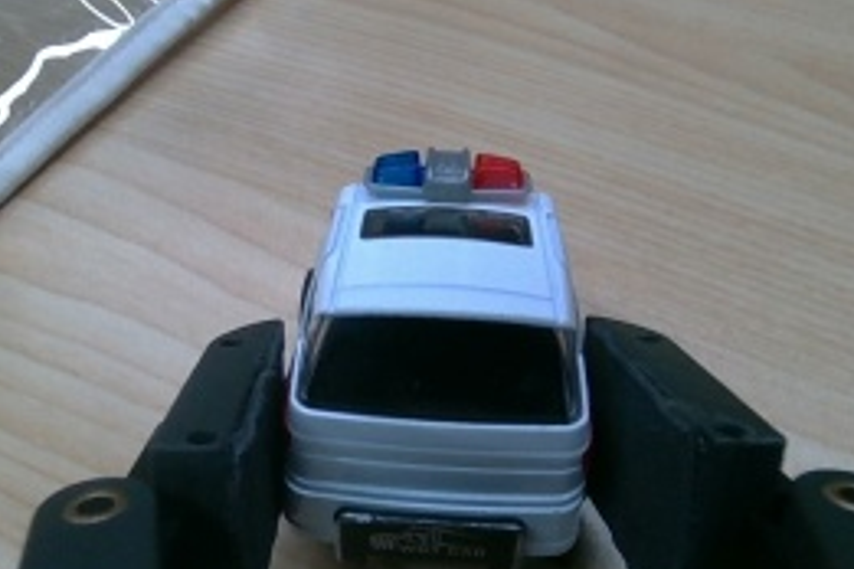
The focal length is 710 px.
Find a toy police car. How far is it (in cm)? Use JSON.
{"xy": [436, 371], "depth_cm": 8.0}
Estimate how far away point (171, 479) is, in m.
0.07
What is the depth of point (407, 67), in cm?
18.4
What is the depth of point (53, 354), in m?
0.14
